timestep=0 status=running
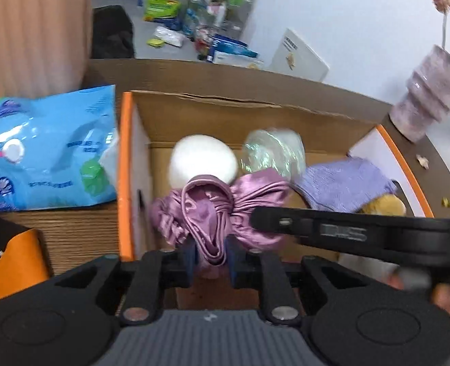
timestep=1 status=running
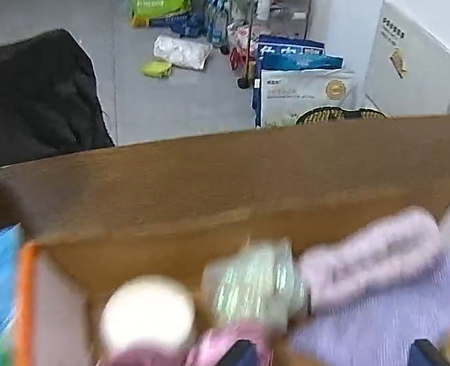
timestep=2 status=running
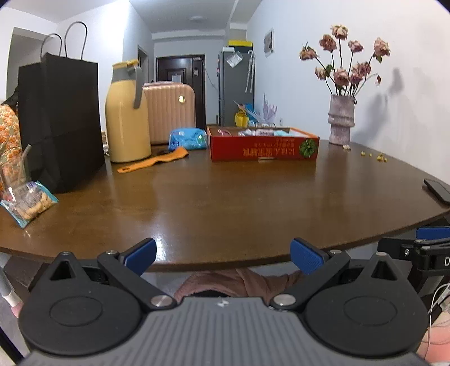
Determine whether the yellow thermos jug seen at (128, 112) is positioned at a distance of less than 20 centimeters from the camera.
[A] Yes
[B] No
[B]
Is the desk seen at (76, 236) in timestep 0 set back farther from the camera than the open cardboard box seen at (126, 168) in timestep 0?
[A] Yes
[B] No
[A]
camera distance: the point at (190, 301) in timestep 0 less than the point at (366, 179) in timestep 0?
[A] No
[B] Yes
[B]
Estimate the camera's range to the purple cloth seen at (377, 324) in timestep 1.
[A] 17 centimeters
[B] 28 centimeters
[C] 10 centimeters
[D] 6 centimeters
[B]
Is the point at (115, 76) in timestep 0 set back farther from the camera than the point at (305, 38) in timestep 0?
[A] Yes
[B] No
[B]
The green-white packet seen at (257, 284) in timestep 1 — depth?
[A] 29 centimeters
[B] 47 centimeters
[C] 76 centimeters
[A]
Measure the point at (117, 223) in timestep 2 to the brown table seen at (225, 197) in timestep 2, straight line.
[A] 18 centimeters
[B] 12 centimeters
[A]
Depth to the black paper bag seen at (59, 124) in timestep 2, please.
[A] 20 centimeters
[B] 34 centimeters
[B]
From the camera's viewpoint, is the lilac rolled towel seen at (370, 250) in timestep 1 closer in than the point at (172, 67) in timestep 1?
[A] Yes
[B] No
[A]
